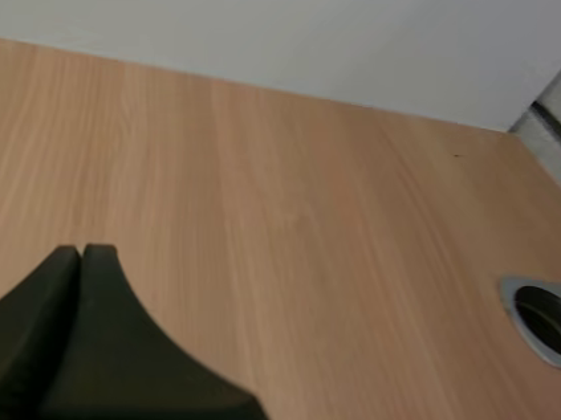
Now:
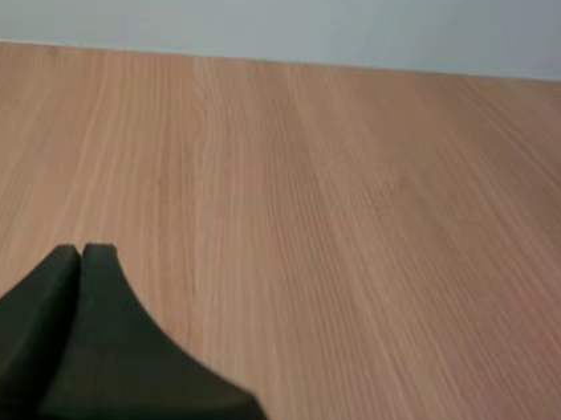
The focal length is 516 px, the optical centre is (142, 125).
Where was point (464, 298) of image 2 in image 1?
[331, 343]
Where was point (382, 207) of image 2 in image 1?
[277, 246]
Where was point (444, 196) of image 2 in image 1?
[333, 238]
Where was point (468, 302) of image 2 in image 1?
[333, 347]
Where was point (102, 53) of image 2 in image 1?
[35, 50]
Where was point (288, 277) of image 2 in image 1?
[181, 316]
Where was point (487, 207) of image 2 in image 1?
[367, 252]
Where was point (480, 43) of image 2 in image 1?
[393, 82]
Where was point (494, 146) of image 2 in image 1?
[385, 188]
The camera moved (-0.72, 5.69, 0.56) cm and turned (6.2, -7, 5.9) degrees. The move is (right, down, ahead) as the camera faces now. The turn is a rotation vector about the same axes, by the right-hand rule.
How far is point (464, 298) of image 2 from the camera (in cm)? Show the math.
Match in image 1: (331, 343)
Lens distortion: small
With the camera's turn undone = (331, 343) rotated by (-6.2, 7, -5.9) degrees = (447, 401)
Disparity in y = 401 - 298 = 103 px
Pixels from centre = 401 - 125 = 276 px
Depth = (focal length · move down - pixels from centre · move ahead) / disparity = (516 · 5.69 - 276 · 0.56) / 103 = (2936.04 - 154.56) / 103 = 2781.48 / 103 = 27.0 cm
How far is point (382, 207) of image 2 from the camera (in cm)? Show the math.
Match in image 1: (277, 246)
Lens distortion: small
With the camera's turn undone = (277, 246) rotated by (-6.2, 7, -5.9) degrees = (368, 294)
Disparity in y = 294 - 207 = 87 px
Pixels from centre = 294 - 125 = 169 px
Depth = (focal length · move down - pixels from centre · move ahead) / disparity = (516 · 5.69 - 169 · 0.56) / 87 = (2936.04 - 94.64) / 87 = 2841.4 / 87 = 32.7 cm
